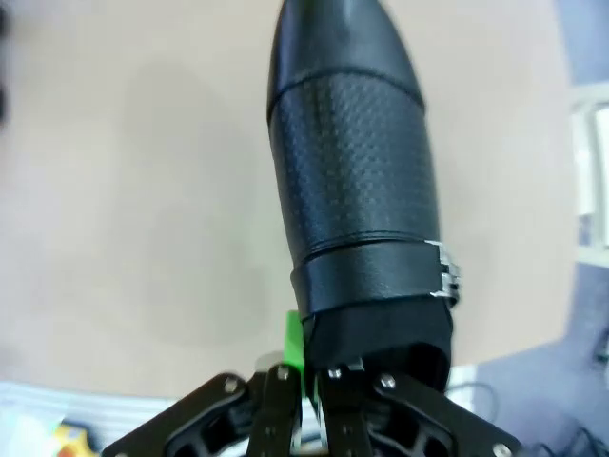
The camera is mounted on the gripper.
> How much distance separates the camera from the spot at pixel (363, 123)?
Approx. 11.8 cm.
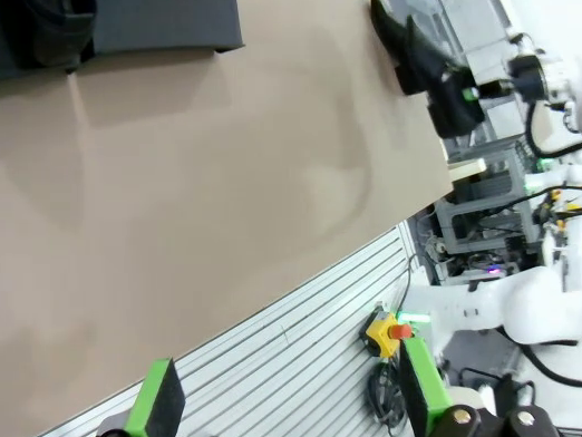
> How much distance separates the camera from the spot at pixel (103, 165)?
Approx. 42.1 cm.
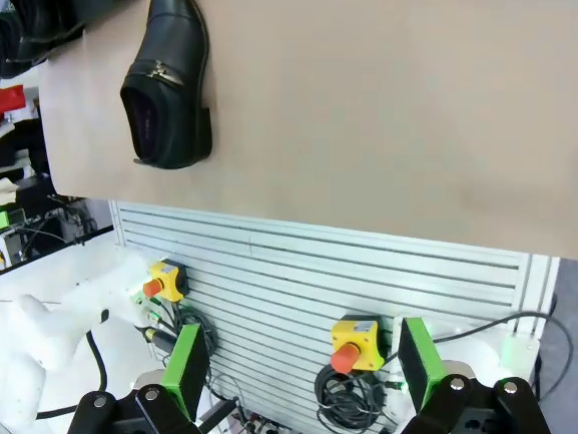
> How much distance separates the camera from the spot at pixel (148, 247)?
Approx. 91.1 cm.
